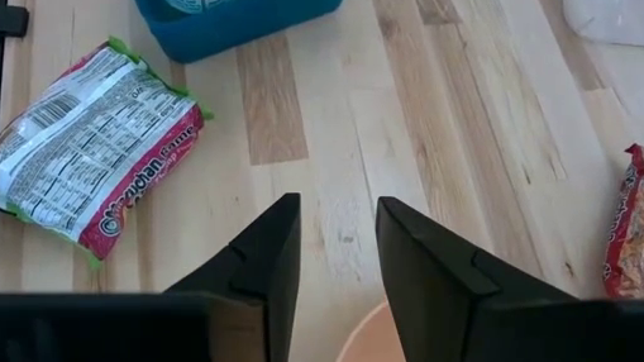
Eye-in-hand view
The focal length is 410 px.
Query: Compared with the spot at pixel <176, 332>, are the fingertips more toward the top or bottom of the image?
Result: The fingertips are closer to the top edge than the spot at pixel <176, 332>.
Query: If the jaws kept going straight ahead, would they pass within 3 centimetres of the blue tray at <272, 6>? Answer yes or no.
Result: no
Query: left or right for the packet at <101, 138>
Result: From what I can see, left.
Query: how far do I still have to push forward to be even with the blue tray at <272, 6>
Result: It's 24.5 centimetres.
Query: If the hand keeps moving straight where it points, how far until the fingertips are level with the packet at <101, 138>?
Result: 15.5 centimetres more.
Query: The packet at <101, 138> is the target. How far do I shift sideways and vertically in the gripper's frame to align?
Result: It's 14.2 centimetres left and 3.6 centimetres down in the gripper's frame.
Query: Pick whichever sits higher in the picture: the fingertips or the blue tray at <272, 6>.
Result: The blue tray at <272, 6> is higher in the picture.
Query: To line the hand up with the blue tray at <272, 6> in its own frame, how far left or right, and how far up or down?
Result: Move 3.5 centimetres left and 4.2 centimetres up.
